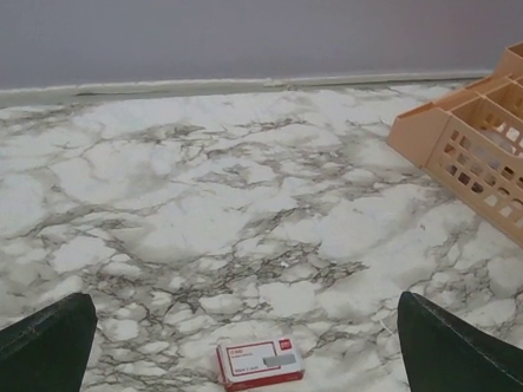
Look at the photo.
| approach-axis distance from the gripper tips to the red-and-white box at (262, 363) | 12 cm |
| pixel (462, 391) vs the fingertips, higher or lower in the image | lower |
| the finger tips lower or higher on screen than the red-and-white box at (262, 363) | higher |
